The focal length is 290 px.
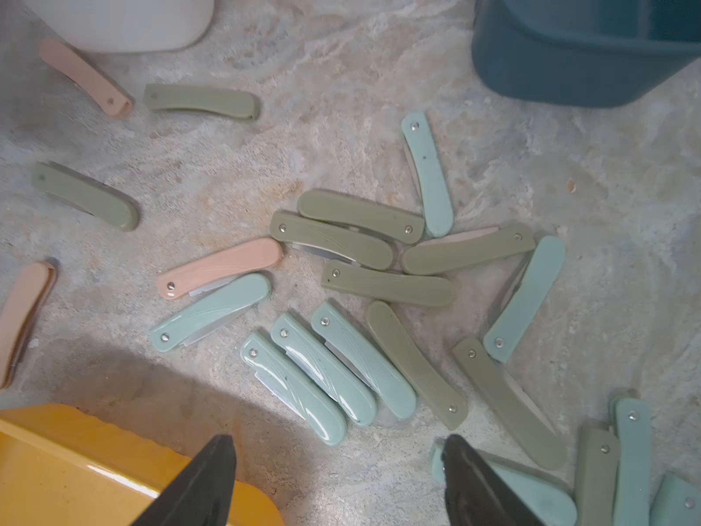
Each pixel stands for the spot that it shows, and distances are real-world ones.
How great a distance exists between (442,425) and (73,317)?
304 millimetres

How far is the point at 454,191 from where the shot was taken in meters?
0.249

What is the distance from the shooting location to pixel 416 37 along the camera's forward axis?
0.901 ft

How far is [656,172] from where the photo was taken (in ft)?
0.820

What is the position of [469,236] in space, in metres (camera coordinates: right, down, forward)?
(0.093, -0.019, 0.238)

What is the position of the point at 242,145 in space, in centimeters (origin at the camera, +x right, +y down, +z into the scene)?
(-9.4, -9.5, 25.7)

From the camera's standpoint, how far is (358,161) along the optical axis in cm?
25.4

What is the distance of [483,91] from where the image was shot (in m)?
0.264

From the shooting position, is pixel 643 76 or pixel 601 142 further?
pixel 601 142

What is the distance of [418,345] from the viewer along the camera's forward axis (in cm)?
22.6

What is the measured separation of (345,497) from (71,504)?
199mm

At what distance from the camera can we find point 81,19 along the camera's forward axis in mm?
226

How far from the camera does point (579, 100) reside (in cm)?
24.5

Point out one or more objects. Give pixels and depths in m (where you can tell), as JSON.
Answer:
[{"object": "yellow box", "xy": [42, 455]}, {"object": "blue box", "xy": [587, 68], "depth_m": 0.215}]

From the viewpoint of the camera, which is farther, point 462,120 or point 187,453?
point 462,120

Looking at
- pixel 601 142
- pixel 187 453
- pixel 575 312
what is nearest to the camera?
pixel 187 453

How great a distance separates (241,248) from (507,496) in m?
0.212

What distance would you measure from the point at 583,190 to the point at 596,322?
9.7cm
